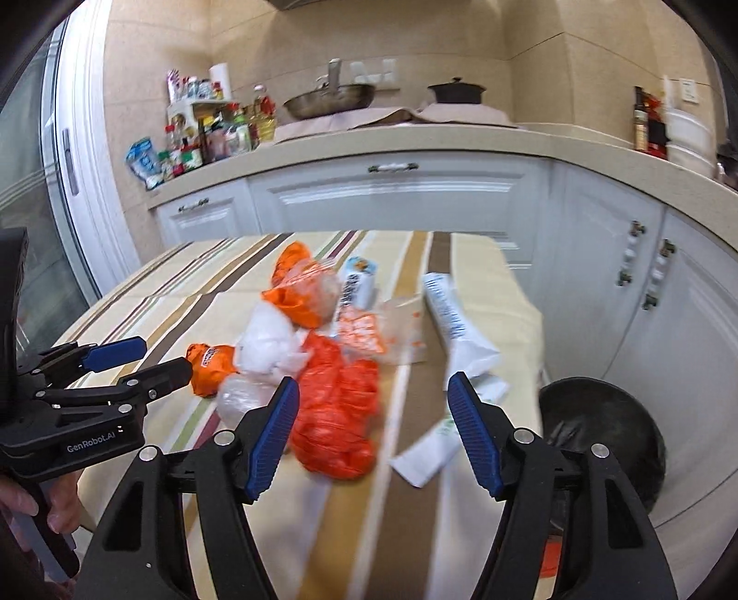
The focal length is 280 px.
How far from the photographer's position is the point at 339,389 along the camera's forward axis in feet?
0.473

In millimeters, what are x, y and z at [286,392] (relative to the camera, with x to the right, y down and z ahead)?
(-33, 31, 101)

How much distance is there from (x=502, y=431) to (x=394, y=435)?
0.322ft

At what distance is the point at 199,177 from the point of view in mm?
634

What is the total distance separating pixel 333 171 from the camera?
632 millimetres

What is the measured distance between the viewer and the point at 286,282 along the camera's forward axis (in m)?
0.235

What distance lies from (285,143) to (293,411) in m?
0.678

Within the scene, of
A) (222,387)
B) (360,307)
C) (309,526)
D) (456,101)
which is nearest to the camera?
(309,526)

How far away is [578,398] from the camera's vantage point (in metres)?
0.356

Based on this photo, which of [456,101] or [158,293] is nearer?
[158,293]

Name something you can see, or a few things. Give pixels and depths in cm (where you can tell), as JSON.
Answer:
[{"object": "white plastic bag", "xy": [269, 341], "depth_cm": 16.1}, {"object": "small carton", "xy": [360, 282], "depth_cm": 25.3}, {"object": "clear bag", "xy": [239, 396]}, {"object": "long white printed wrapper", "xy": [447, 309], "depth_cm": 21.0}, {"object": "large crumpled orange-red bag", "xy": [336, 411], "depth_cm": 13.7}, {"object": "white tube-like wrapper", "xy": [428, 452], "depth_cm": 14.5}]

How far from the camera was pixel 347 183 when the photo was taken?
2.144 feet

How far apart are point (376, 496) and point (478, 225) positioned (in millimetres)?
695

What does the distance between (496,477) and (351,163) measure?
0.688 m

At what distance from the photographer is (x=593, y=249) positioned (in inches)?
17.55

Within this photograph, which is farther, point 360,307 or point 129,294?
point 129,294

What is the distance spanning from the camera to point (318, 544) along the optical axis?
0.108 m

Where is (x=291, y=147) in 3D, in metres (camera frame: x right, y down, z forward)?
(-0.198, -0.397, 0.588)
